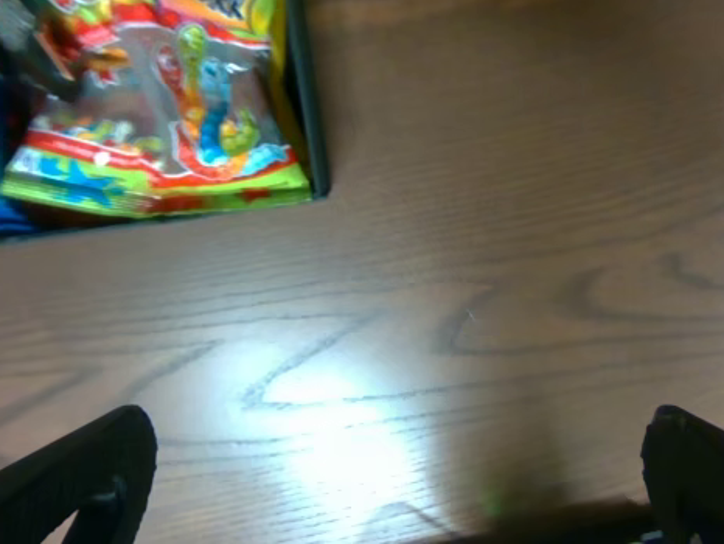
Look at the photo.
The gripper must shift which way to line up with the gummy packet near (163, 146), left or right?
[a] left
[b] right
[a] left
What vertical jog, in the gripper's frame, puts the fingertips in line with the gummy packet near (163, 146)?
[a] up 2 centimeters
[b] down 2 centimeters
[a] up 2 centimeters
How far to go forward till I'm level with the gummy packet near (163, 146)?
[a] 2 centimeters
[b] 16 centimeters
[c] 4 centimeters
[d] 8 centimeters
[b] 16 centimeters
